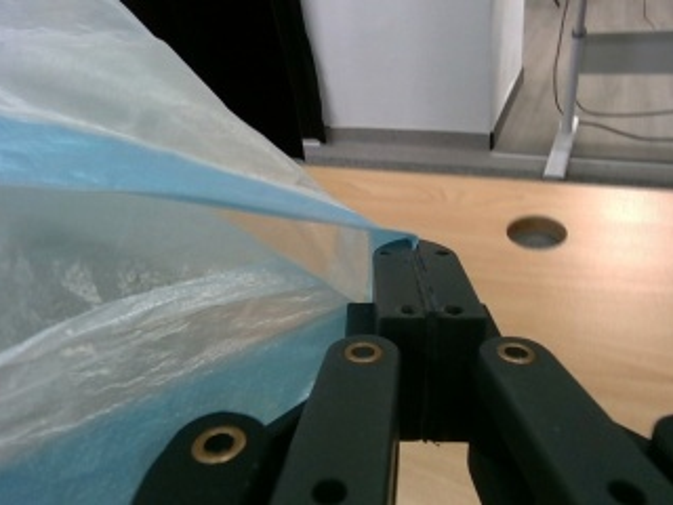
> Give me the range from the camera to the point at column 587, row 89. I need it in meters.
~2.05 m.
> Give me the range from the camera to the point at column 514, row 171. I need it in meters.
~1.63 m.
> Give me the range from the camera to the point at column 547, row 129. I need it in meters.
~1.84 m.
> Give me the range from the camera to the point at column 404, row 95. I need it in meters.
~1.81 m.
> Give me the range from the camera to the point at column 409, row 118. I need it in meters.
~1.87 m.
